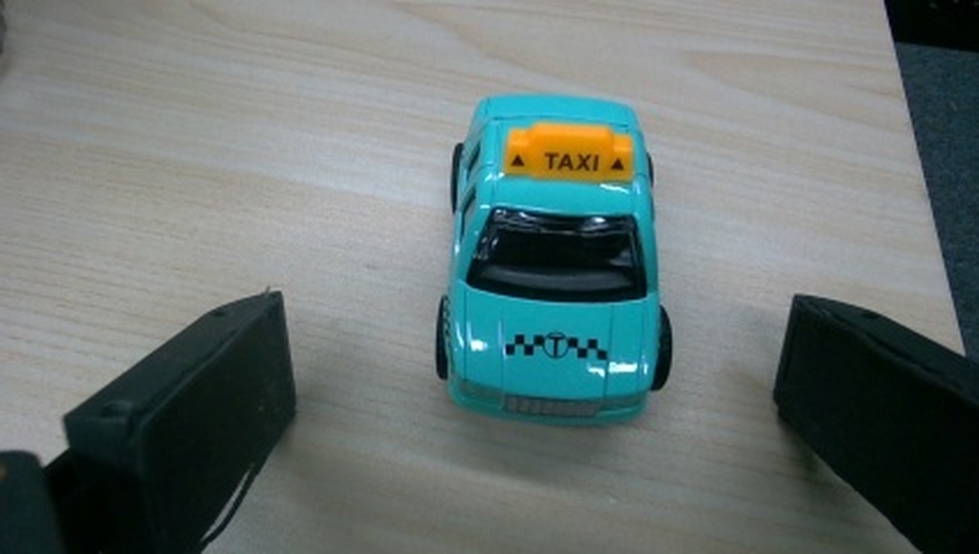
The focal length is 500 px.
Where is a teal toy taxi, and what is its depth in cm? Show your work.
Position in the image: (555, 340)
Endpoints: (454, 250), (657, 267)
Apparent size = sqrt((657 - 454)**2 + (267 - 250)**2) = 204 px
Physical size ~ 3.3 cm
Depth = focal length * physical size / apparent size = 500 * 3.3 / 204 = 8.1 cm
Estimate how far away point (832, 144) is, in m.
0.13
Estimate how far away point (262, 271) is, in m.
0.11
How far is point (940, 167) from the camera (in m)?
0.87
